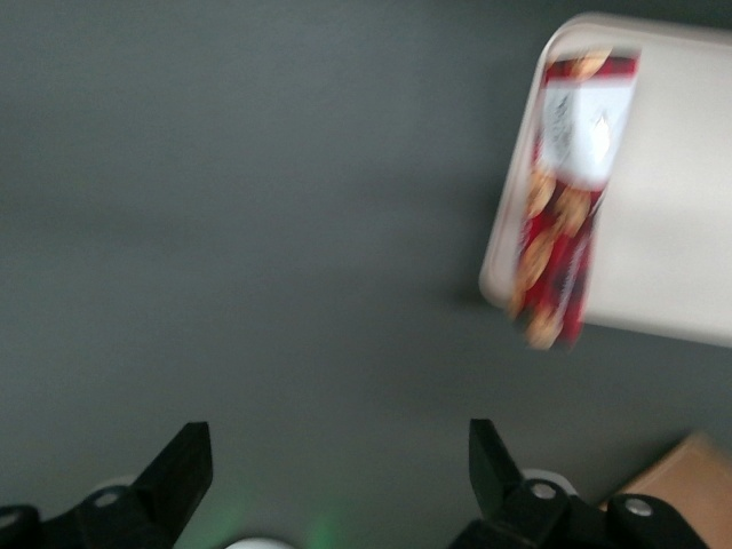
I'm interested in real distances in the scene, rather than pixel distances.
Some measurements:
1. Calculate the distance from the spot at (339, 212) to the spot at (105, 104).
9.9 inches
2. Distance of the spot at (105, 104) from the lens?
17.0 inches
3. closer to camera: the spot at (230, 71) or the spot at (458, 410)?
the spot at (230, 71)
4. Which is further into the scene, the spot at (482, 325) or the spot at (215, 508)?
the spot at (215, 508)
